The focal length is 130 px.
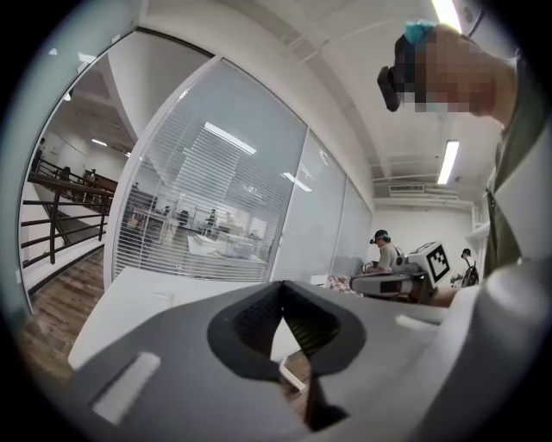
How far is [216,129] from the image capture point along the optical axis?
73.8 centimetres

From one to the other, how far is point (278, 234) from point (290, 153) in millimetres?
772

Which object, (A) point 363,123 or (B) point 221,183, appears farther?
(A) point 363,123

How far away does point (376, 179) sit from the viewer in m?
3.115

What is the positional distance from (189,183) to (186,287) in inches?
23.22

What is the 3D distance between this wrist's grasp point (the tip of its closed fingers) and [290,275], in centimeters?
123.8

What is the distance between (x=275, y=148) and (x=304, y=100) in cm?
91.4

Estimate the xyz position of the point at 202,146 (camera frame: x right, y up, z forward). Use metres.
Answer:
(-0.488, 0.476, 0.700)

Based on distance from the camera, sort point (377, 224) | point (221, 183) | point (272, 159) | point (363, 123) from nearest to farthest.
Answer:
1. point (221, 183)
2. point (272, 159)
3. point (363, 123)
4. point (377, 224)

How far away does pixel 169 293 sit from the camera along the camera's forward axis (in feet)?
1.444

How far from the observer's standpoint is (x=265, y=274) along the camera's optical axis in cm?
105.6

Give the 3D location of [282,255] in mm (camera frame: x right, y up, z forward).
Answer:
(36, -313, 1153)

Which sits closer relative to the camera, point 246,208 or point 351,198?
point 246,208

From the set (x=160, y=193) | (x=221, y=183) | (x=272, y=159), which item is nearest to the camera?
(x=160, y=193)

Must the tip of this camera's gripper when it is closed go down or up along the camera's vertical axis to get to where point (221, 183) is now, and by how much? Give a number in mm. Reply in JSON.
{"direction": "up", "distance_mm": 300}

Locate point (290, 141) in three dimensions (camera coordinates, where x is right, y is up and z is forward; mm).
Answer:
(114, 776, 1155)

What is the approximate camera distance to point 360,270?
116.78 inches

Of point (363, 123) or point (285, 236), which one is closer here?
point (285, 236)

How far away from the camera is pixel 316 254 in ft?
4.937

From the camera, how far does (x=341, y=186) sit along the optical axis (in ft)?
6.203

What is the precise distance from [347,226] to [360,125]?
206.5 centimetres

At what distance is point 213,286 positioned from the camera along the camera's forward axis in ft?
2.272

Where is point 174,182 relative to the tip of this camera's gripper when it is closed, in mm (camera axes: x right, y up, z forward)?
(-611, 274, 515)

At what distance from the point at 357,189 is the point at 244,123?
7.730ft

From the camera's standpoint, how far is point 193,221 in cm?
71.3

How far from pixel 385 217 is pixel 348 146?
8.106 feet

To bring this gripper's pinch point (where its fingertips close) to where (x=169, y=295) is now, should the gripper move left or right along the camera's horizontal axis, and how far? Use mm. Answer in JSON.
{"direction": "left", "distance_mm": 491}
